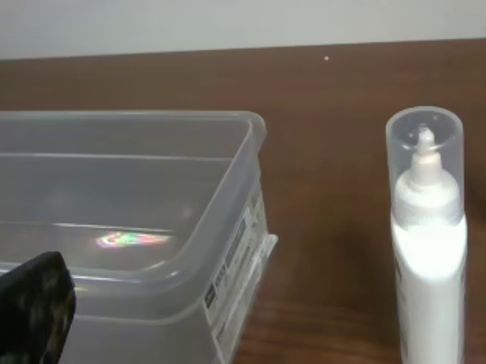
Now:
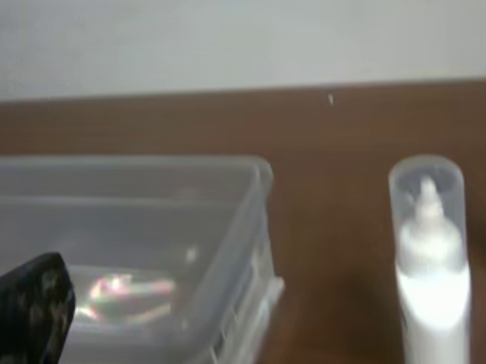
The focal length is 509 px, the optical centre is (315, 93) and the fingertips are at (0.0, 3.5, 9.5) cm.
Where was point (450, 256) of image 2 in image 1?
[447, 207]
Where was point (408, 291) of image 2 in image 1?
[403, 242]
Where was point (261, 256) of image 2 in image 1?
[254, 210]
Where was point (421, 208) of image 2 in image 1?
[418, 157]
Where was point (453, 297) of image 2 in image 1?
[449, 248]
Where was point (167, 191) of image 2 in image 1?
[161, 146]
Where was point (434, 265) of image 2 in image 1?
[430, 215]
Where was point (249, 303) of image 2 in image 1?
[241, 256]
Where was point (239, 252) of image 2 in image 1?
[231, 204]
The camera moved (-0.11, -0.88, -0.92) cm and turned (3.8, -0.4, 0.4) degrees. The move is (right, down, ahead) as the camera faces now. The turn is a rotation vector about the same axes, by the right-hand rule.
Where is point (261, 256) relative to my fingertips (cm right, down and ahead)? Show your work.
In image 1: (254, 210)
Lens distortion: small
Without the rotation = (254, 210) rotated by (-3.8, 0.4, -0.4) degrees = (258, 246)
Parallax in y = 246 - 256 = -10 px
Pixels from centre = 246 - 93 = 153 px
Depth = (focal length * move down - pixels from centre * move ahead) / parallax = (509 * (-0.88) - 153 * (-0.92)) / (-10) = (-447.92 - (-140.76)) / (-10) = -307.16 / (-10) = 30.7 cm
Right of the camera = (x - centre x) * depth / focal length = (261 - 315) * 30.7 / 509 = -3.3 cm
Down from the camera = (y - centre y) * depth / focal length = (256 - 93) * 30.7 / 509 = 9.8 cm
From the fingertips = (right, down, depth) - fingertips = (-3.3, 9.8, 30.7) - (0.0, 3.5, 9.5) = (-3.3, 6.3, 21.2) cm
Between the fingers? no
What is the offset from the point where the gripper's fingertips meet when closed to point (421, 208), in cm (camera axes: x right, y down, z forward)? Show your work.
In image 1: (418, 157)
Lens distortion: small
Without the rotation = (418, 157) rotated by (-3.8, 0.4, -0.4) degrees = (423, 191)
Parallax in y = 191 - 208 = -17 px
Pixels from centre = 191 - 93 = 98 px
Depth = (focal length * move down - pixels from centre * move ahead) / parallax = (509 * (-0.88) - 98 * (-0.92)) / (-17) = (-447.92 - (-90.16)) / (-17) = -357.76 / (-17) = 21.0 cm
Right of the camera = (x - centre x) * depth / focal length = (421 - 315) * 21.0 / 509 = 4.4 cm
Down from the camera = (y - centre y) * depth / focal length = (208 - 93) * 21.0 / 509 = 4.7 cm
From the fingertips = (right, down, depth) - fingertips = (4.4, 4.7, 21.0) - (0.0, 3.5, 9.5) = (4.4, 1.2, 11.5) cm
Between the fingers? no
